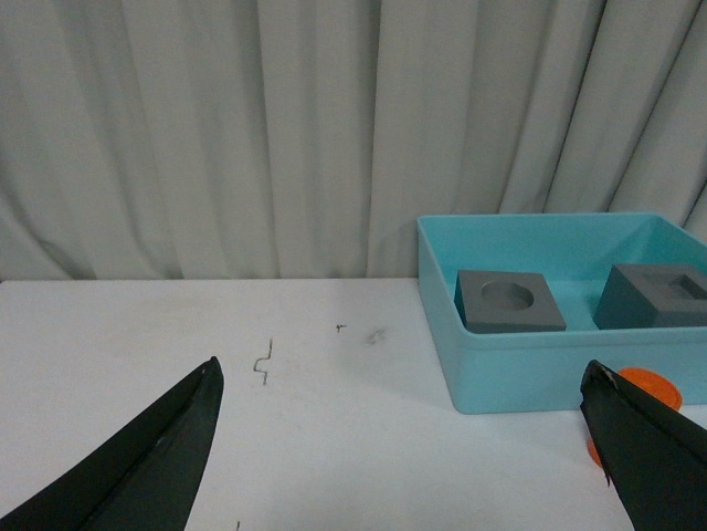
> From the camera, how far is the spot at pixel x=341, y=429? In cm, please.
40.3
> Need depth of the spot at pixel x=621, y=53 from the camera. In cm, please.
45.4
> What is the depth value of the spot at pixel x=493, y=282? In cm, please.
45.3
